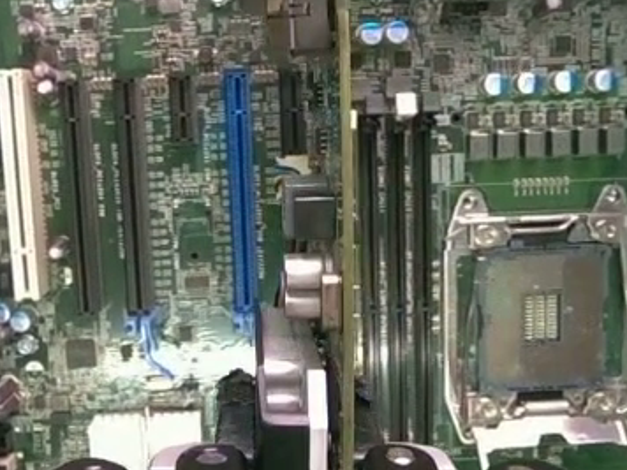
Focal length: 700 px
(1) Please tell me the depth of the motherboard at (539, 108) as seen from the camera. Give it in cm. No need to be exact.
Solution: 27 cm
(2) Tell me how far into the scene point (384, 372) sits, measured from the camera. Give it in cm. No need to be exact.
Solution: 28 cm
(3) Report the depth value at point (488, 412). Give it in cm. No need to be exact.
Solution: 29 cm
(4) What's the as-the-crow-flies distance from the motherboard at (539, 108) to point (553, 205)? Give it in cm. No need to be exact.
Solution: 4 cm
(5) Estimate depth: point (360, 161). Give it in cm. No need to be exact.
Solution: 26 cm
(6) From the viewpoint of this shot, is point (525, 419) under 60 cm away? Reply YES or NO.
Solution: YES
